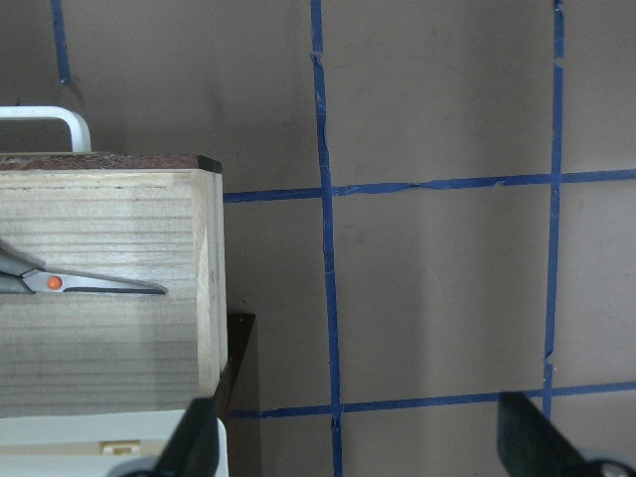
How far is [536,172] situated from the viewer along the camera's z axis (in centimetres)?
47.3

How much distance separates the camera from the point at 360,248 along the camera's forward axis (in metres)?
0.479

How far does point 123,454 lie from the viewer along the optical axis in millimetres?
244

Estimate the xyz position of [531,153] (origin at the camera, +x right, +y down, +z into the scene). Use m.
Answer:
(0.214, -0.086, 0.469)

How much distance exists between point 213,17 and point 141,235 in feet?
0.742

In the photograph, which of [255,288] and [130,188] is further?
[255,288]

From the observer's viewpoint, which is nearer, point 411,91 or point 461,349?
point 411,91

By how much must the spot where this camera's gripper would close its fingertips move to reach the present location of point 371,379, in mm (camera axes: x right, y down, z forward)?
(44, 96, 344)

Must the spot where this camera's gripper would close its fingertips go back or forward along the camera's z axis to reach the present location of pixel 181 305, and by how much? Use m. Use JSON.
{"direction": "forward", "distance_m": 0.195}

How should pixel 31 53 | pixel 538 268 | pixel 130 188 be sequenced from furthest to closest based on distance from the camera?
1. pixel 538 268
2. pixel 31 53
3. pixel 130 188

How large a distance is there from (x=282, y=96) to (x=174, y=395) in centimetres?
28.6

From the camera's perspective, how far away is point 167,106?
448mm

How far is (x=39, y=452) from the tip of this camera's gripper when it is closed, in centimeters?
18.7

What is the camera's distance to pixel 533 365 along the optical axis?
51.0 centimetres

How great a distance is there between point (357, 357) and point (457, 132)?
0.256 metres

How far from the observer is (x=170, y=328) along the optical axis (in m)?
0.357

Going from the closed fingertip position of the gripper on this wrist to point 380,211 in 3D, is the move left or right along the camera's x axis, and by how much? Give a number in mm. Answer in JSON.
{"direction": "right", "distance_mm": 50}

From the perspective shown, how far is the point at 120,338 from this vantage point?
356mm

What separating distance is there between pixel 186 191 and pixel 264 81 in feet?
0.541

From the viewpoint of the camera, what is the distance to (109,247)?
0.349 metres

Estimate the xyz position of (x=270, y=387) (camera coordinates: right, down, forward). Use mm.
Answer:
(-53, 161, 501)

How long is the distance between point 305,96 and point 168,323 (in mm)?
247

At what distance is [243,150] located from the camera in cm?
45.8

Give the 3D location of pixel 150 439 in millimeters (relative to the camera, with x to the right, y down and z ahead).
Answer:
(-92, 109, 250)

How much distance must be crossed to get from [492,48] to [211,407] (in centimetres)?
44.0

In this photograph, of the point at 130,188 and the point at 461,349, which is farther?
the point at 461,349

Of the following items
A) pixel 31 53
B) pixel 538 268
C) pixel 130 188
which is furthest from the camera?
pixel 538 268
